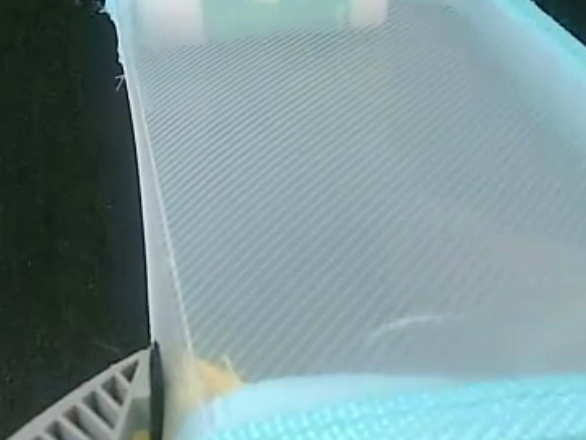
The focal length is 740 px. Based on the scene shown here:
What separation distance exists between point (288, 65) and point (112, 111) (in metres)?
0.07

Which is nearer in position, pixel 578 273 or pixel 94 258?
pixel 578 273

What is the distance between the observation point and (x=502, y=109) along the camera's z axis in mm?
245

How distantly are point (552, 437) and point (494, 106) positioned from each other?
0.15 metres

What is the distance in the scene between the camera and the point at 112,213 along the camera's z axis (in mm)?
273

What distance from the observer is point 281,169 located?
0.23 m

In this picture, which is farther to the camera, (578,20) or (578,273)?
(578,20)

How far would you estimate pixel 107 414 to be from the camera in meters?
0.12

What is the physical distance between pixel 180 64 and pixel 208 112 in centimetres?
2.5

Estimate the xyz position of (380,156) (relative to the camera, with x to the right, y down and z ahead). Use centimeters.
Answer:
(2.7, -2.0, 23.7)

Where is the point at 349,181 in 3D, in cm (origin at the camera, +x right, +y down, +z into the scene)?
(1.7, -1.2, 23.0)

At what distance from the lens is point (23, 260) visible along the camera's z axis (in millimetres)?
270

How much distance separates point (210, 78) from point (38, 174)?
0.08 metres

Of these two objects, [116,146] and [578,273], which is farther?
[116,146]

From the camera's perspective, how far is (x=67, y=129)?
277mm

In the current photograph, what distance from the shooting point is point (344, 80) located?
256mm

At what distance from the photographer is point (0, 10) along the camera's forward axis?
0.28 meters

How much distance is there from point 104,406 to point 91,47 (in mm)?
193

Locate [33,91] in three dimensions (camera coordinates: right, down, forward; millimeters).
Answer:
(-98, -49, 278)

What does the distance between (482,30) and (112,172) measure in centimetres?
14.0

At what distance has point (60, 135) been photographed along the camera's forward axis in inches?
10.88
